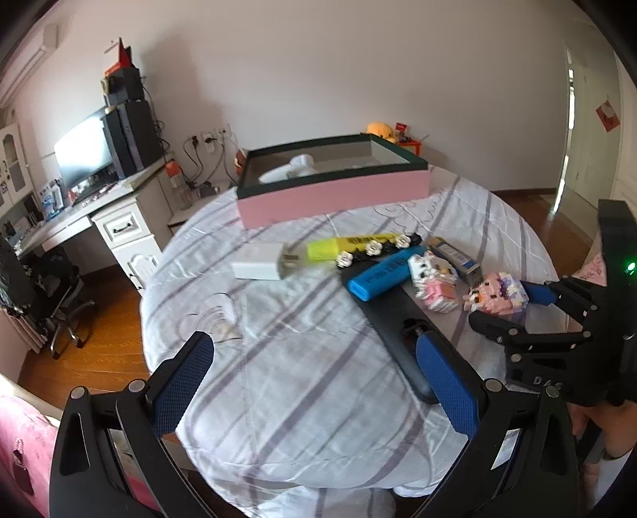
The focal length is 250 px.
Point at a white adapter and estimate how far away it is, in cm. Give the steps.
Position in the image: (264, 261)
Edge pixels: (230, 261), (297, 261)
Span in pixels = 297 - 230 = 67 px
Real span: about 7.0 cm
Distance = focal length * real span / span in pixels = 250 * 7.0 / 67 = 26.1 cm
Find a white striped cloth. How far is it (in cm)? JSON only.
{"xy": [303, 419], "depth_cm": 13.3}
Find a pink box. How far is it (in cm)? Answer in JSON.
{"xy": [361, 169], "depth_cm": 30.8}
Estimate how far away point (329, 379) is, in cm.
15.4
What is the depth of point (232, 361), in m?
0.174
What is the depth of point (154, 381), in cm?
6.6
